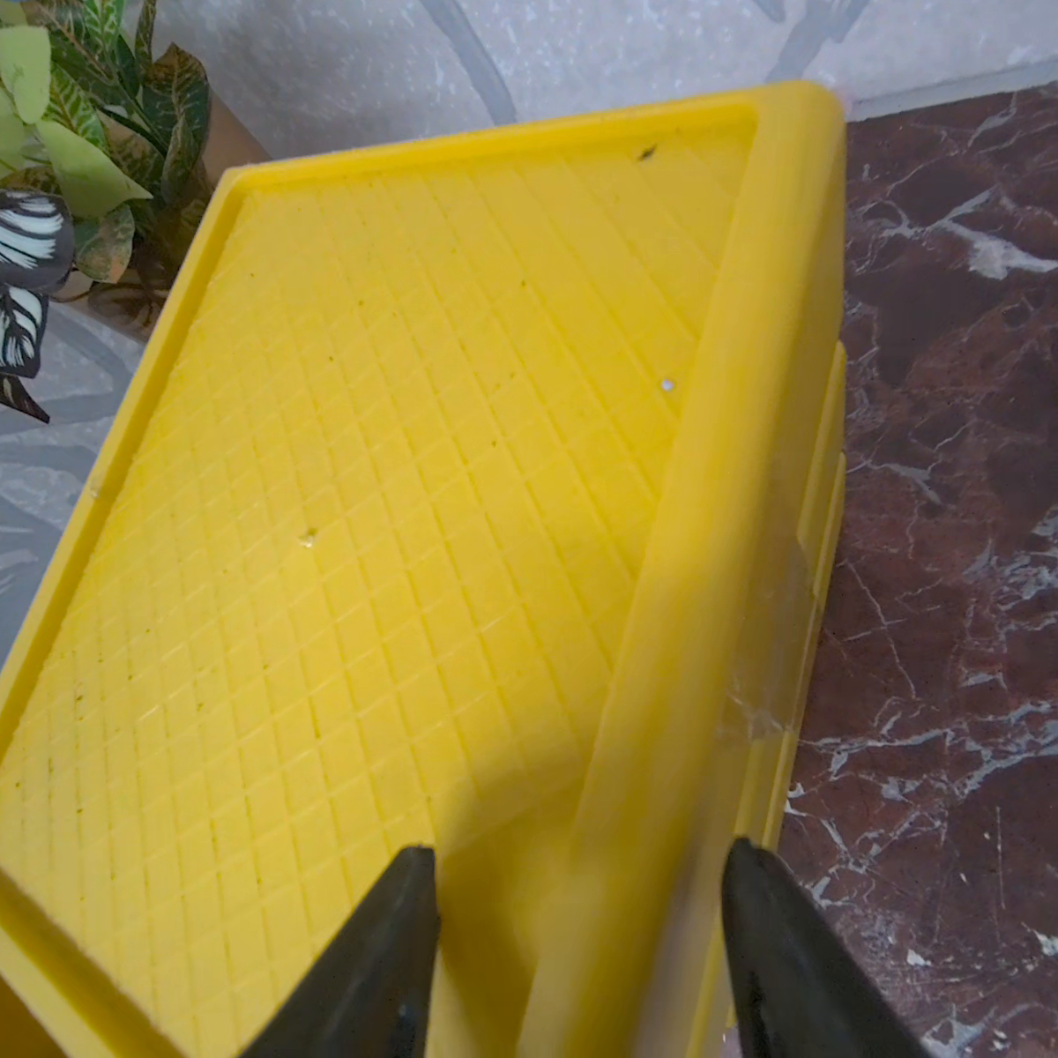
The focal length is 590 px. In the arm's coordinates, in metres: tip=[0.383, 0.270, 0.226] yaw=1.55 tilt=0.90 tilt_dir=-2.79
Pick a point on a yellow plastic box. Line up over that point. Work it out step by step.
Yellow plastic box: at (393, 502)
Going straight down, the gripper lands at: (582, 872)
Error right in the picture ≈ -0.040 m
Error up in the picture ≈ 0.063 m
Picture right, in the arm's axes = (cos(yaw), sin(yaw)) = (cos(1.55), sin(1.55)) = (0.021, 1.000)
Picture up, in the arm's axes = (-sin(yaw), cos(yaw)) = (-1.000, 0.021)
Move = error right × picture right + error up × picture up = -0.040 × (0.021, 1.000) + 0.063 × (-1.000, 0.021) = (-0.064, -0.039) m
Goal = tip + move = (0.383, 0.270) + (-0.064, -0.039) = (0.319, 0.231) m
Length of the move = √((-0.064)² + (-0.039)²) = 0.075 m
Already lined up (within 0.02 m)? 0.075 ≥ 0.02, so no
